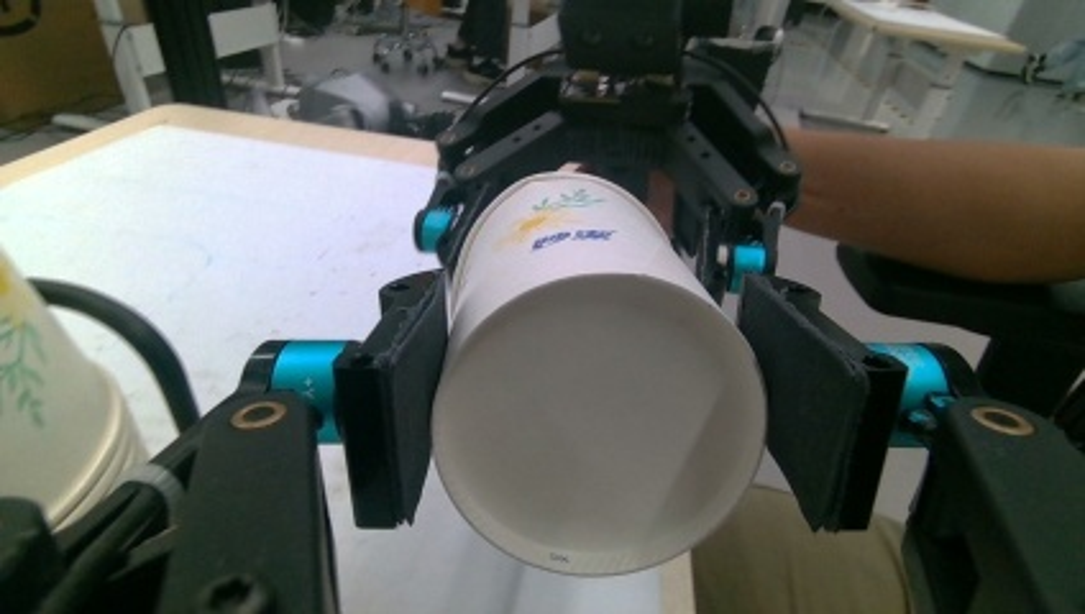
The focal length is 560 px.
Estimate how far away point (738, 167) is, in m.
0.201
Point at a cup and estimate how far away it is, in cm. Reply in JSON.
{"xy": [600, 400], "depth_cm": 8.7}
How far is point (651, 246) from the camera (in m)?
0.097
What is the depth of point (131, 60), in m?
1.812
